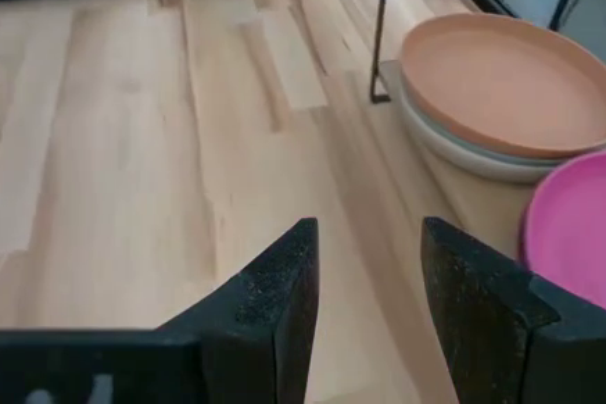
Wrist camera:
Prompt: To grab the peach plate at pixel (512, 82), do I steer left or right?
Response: Right

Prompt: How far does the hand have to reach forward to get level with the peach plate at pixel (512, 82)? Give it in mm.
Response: About 314 millimetres

